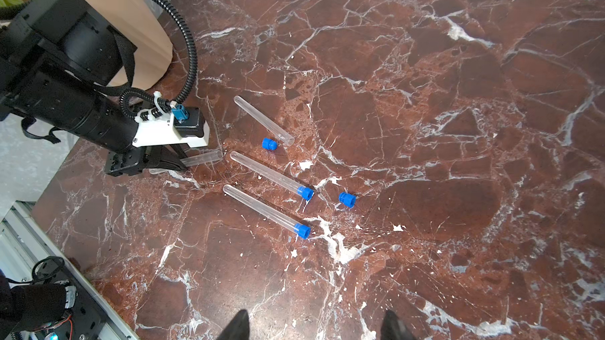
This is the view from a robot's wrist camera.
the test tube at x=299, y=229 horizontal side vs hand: Left
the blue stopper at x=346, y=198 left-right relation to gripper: Right
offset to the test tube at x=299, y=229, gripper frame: 0.021 m left; 0.095 m down; 0.195 m forward
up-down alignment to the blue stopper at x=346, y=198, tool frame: 0.057 m down
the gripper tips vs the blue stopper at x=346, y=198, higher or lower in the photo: Lower
